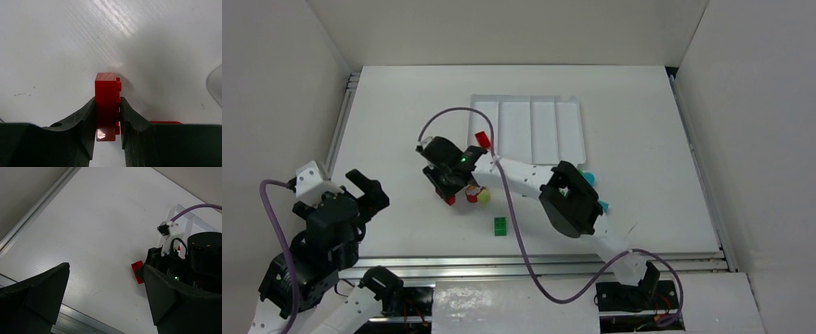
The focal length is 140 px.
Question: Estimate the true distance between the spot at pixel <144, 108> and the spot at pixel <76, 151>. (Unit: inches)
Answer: approximately 4.7 inches

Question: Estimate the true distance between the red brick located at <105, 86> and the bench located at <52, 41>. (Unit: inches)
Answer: approximately 3.9 inches

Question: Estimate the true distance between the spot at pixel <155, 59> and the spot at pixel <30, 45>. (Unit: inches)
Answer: approximately 6.0 inches

